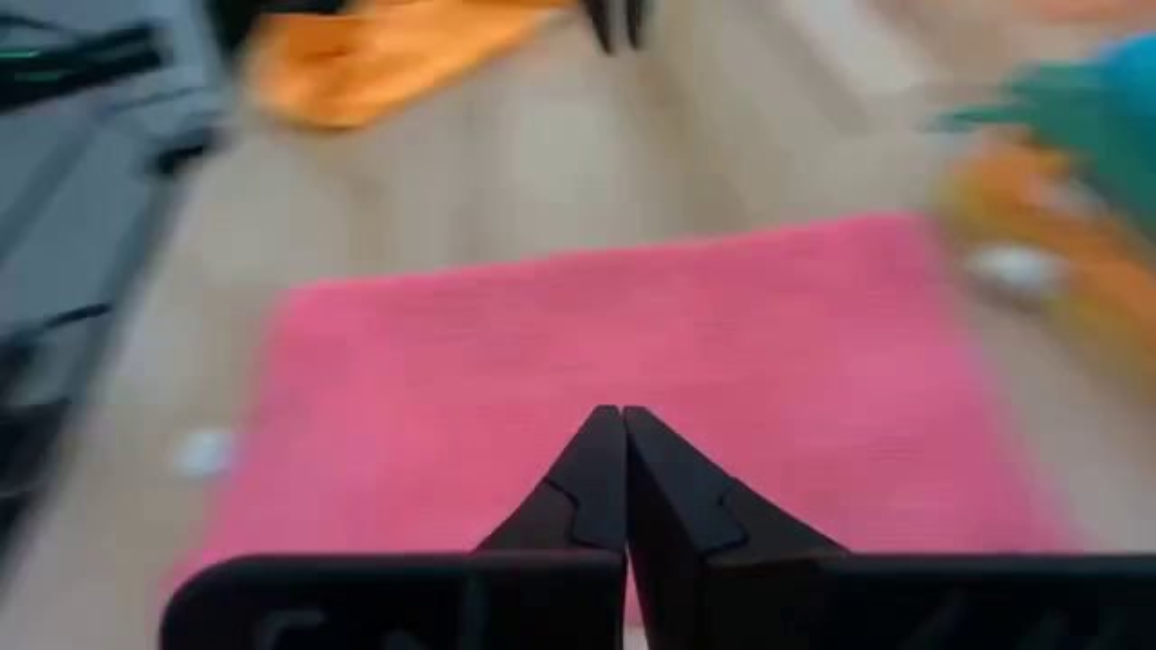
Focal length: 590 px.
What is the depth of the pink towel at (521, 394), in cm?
23.9
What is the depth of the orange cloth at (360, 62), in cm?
42.3
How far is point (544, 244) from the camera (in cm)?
29.1
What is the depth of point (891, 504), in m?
0.187
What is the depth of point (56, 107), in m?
0.518
